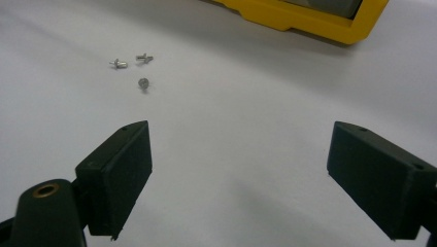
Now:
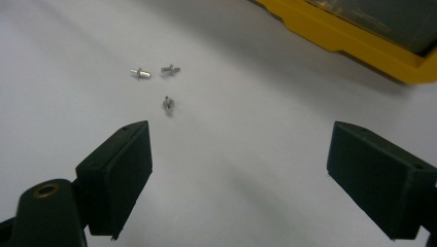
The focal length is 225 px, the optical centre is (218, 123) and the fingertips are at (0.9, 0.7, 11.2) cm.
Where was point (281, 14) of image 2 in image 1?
[238, 7]
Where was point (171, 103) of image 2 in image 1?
[146, 83]
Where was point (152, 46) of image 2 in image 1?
[127, 44]
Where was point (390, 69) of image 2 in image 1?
[330, 34]
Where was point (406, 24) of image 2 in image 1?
out of view
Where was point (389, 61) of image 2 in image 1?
[328, 27]
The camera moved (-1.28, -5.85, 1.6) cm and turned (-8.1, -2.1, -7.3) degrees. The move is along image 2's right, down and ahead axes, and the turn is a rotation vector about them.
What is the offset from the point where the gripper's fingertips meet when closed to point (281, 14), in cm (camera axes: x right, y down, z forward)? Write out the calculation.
Match in image 1: (238, 7)
Lens distortion: small
Without the rotation = (238, 7) rotated by (8.1, 2.1, 7.3) degrees = (267, -33)
Shift in y = -33 - 14 = -47 px
Pixels from centre = -33 - 123 = -156 px
Depth = (focal length * move down - pixels from centre * move ahead) / shift = (225 * (-5.85) - (-156) * 1.6) / (-47) = (-1316.25 - (-249.6)) / (-47) = -1066.65 / (-47) = 22.7 cm
Right of the camera = (x - centre x) * depth / focal length = (281 - 218) * 22.7 / 225 = 6.4 cm
Down from the camera = (y - centre y) * depth / focal length = (14 - 123) * 22.7 / 225 = -11.0 cm
Offset = (right, down, depth) - fingertips = (6.4, -11.0, 22.7) - (0.9, 0.7, 11.2) = (5.5, -11.7, 11.5) cm
Between the fingers? no
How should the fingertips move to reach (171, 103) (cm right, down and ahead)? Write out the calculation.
Match in image 1: (146, 83)
Lens distortion: small
Without the rotation = (146, 83) rotated by (8.1, 2.1, 7.3) degrees = (160, 41)
Shift in y = 41 - 103 = -62 px
Pixels from centre = 41 - 123 = -82 px
Depth = (focal length * move down - pixels from centre * move ahead) / shift = (225 * (-5.85) - (-82) * 1.6) / (-62) = (-1316.25 - (-131.2)) / (-62) = -1185.05 / (-62) = 19.1 cm
Right of the camera = (x - centre x) * depth / focal length = (171 - 218) * 19.1 / 225 = -4.0 cm
Down from the camera = (y - centre y) * depth / focal length = (103 - 123) * 19.1 / 225 = -1.7 cm
Offset = (right, down, depth) - fingertips = (-4.0, -1.7, 19.1) - (0.9, 0.7, 11.2) = (-4.9, -2.4, 7.9) cm
Between the fingers? no
